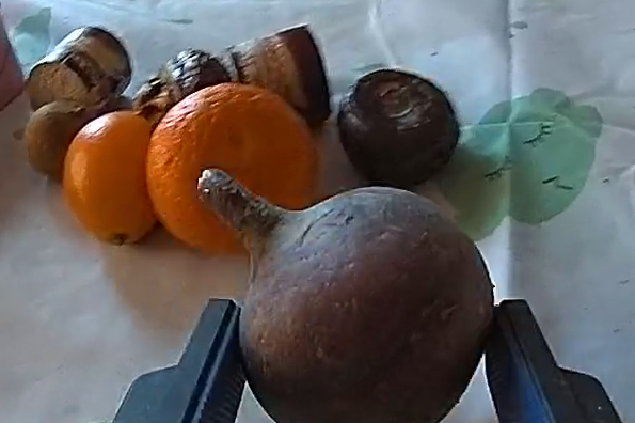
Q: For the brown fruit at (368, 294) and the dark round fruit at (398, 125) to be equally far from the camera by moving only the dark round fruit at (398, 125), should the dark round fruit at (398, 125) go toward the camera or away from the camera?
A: toward the camera
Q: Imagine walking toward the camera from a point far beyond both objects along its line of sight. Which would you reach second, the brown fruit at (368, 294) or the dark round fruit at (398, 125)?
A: the brown fruit
